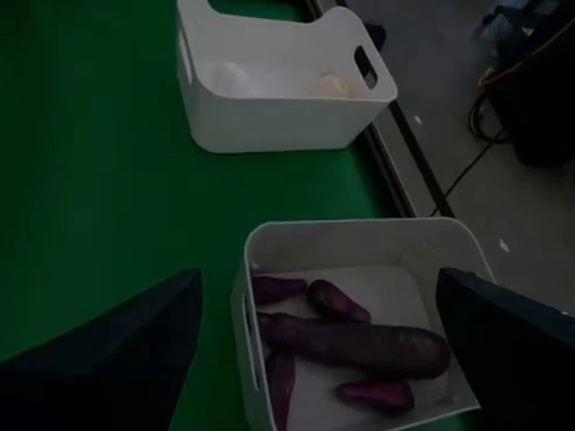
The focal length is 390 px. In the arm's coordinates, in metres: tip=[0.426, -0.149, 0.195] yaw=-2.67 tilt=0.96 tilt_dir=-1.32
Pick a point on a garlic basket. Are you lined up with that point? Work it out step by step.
Garlic basket: at (284, 120)
Spot straight below the gripper: (215, 389)
Offset right in the image ≈ 0.029 m
Offset up in the image ≈ 0.214 m
Image right, in the arm's axes = (cos(yaw), sin(yaw)) = (cos(-2.67), sin(-2.67)) = (-0.891, -0.454)
Image up, in the arm's axes = (-sin(yaw), cos(yaw)) = (0.454, -0.891)
Move = offset right × image right + offset up × image up = 0.029 × (-0.891, -0.454) + 0.214 × (0.454, -0.891) = (0.071, -0.204) m
New position = tip + move = (0.426, -0.149) + (0.071, -0.204) = (0.497, -0.353) m
Length of the move = √(0.071² + (-0.204)²) = 0.216 m
Lined up (within 0.02 m)? 0.216 ≥ 0.02, so no
